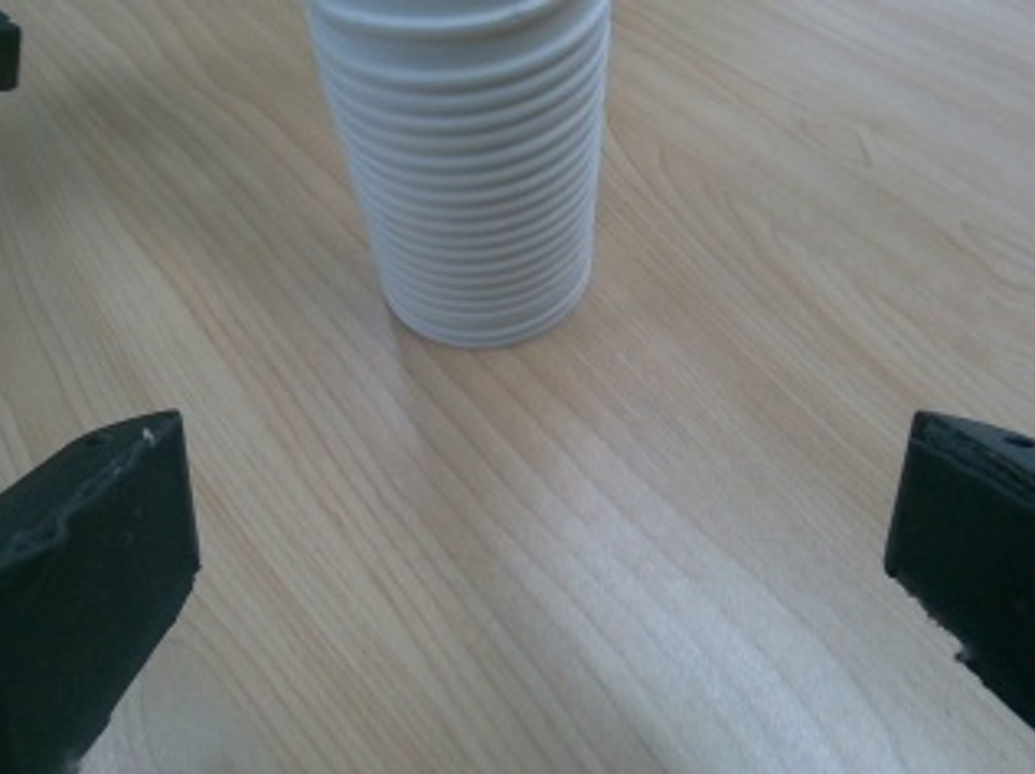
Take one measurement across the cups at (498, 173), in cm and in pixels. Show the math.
Physical span ≈ 6.8 cm
Endpoints: (350, 173), (599, 173)
Span in pixels = 599 − 350 = 249 px
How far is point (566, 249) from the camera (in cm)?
20.9
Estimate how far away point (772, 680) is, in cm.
17.2
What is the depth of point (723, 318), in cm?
22.9
